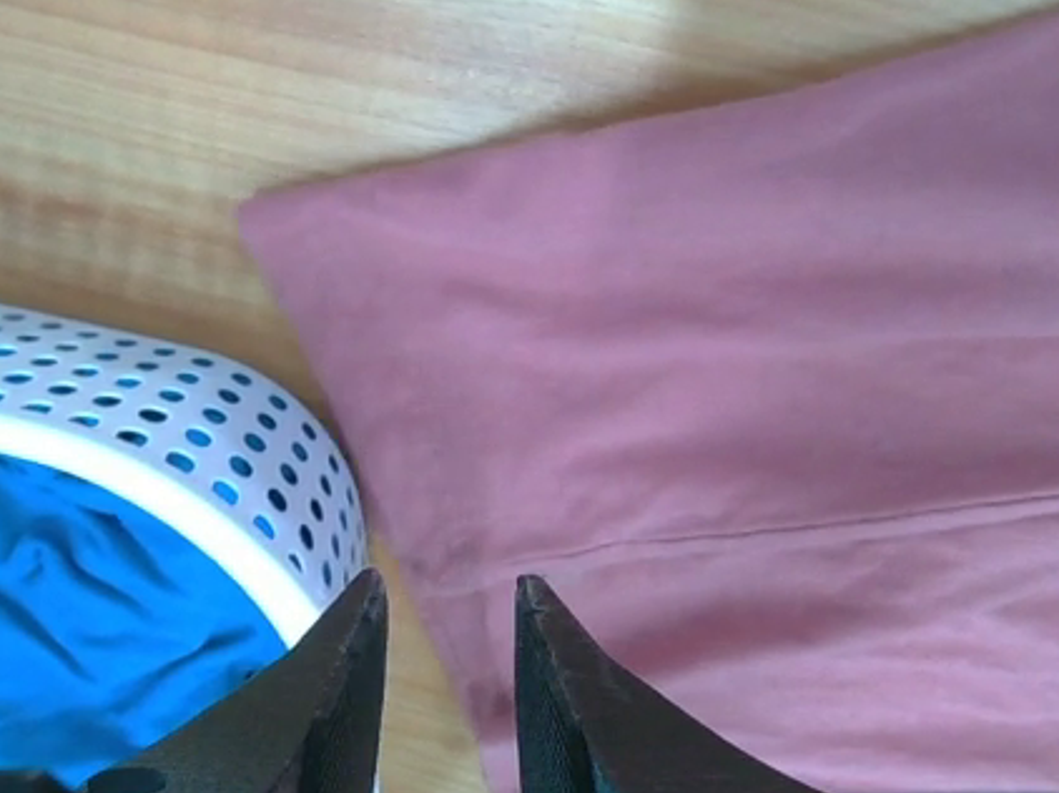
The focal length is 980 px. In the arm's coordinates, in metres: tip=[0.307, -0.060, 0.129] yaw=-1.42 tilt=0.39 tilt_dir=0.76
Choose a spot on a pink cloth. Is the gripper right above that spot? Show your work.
Pink cloth: at (836, 382)
Where the gripper would land: (560, 309)
Offset right in the picture ~ 0.070 m
Offset up in the picture ~ -0.013 m
Picture right, in the arm's axes = (cos(yaw), sin(yaw)) = (cos(-1.42), sin(-1.42)) = (0.150, -0.989)
Picture up, in the arm's axes = (-sin(yaw), cos(yaw)) = (0.989, 0.150)
Move = offset right * picture right + offset up * picture up = 0.070 * (0.150, -0.989) + (-0.013) * (0.989, 0.150) = (-0.002, -0.071) m
Target = tip + move = (0.307, -0.060) + (-0.002, -0.071) = (0.305, -0.131) m
Distance to move = sqrt((-0.002)**2 + (-0.071)**2) = 0.071 m
Lined up (within 0.02 m)? 0.071 >= 0.02, so no
